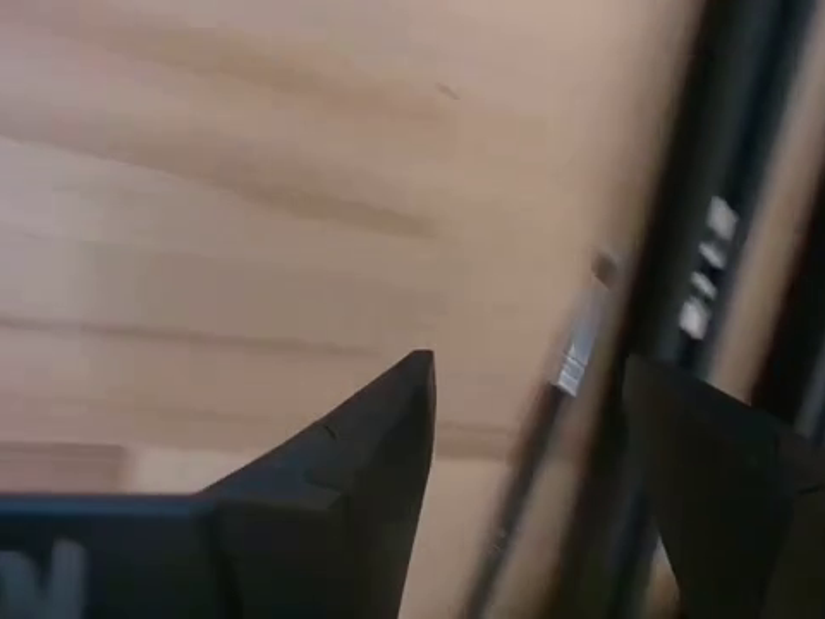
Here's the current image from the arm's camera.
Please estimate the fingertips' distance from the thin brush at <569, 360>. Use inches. 1.8
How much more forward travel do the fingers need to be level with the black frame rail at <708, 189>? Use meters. 0.043
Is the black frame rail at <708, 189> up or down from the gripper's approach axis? up
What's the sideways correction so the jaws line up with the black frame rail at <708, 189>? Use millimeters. 44 right
